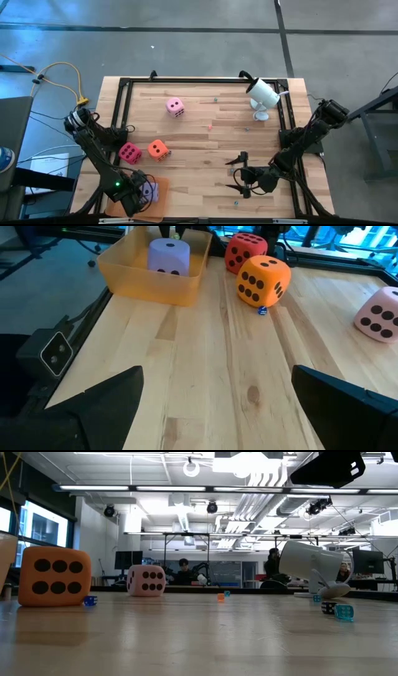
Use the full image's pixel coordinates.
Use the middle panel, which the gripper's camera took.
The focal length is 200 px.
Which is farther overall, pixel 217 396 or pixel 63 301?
pixel 63 301

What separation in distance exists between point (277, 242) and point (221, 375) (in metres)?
0.47

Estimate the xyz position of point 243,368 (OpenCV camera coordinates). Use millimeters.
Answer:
(60, 48, 301)

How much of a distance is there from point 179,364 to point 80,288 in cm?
188.4

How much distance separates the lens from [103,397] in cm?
6.9

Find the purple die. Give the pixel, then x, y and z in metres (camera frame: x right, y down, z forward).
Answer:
[168,256], at (-0.064, -0.147, 0.366)

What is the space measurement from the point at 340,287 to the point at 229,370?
0.45m

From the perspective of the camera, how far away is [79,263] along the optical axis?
2.06m

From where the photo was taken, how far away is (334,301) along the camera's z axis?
477mm

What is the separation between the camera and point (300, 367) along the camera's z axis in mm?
102

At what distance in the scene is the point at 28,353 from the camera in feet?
0.69

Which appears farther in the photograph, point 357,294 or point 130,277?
point 357,294

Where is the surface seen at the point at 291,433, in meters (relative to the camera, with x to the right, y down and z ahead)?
(0.106, 0.116, 0.239)

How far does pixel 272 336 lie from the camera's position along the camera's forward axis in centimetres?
36.1

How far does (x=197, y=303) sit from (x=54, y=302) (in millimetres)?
1696

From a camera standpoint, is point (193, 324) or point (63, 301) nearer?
point (193, 324)

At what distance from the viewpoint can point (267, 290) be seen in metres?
0.38

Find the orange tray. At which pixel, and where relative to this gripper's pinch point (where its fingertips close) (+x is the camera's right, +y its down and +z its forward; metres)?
(152, 283), offset (-0.102, -0.115, 0.252)

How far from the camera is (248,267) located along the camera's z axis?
1.271 ft
